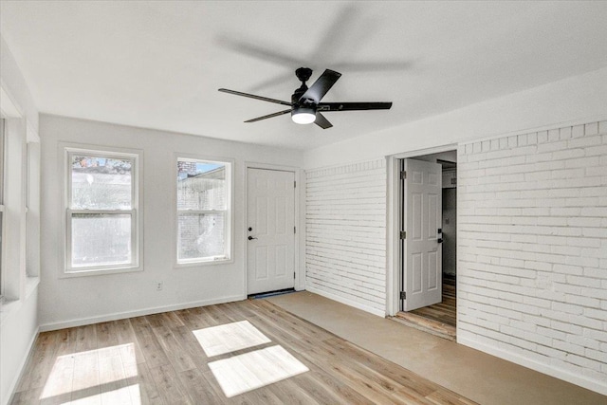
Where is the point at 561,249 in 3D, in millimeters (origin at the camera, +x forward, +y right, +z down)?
(2672, 2120, 389)

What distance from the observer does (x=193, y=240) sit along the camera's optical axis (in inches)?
184

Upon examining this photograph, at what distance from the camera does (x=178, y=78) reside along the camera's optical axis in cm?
266

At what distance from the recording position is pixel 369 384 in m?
2.59

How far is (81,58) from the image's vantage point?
7.66 feet

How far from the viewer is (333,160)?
5.07 m

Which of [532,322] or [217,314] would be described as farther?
[217,314]

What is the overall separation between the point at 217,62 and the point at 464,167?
101 inches

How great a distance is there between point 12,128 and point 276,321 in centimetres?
319

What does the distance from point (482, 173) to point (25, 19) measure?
3695 millimetres

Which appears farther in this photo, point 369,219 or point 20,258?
point 369,219

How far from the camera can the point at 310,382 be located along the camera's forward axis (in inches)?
103

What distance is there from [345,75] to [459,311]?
261 centimetres

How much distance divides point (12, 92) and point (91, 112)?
1.34m

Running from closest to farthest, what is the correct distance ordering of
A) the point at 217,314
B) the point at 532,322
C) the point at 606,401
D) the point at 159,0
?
the point at 159,0, the point at 606,401, the point at 532,322, the point at 217,314

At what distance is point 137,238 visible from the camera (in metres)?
4.19

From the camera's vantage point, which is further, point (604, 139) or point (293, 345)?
point (293, 345)

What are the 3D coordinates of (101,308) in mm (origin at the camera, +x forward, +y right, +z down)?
(3955, -2447, 1290)

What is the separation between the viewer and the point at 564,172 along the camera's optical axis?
8.75ft

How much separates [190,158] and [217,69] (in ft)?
7.68

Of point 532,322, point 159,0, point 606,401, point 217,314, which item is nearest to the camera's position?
point 159,0

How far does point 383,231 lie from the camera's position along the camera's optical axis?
14.0 ft

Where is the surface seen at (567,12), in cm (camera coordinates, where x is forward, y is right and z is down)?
(177, 144, -103)
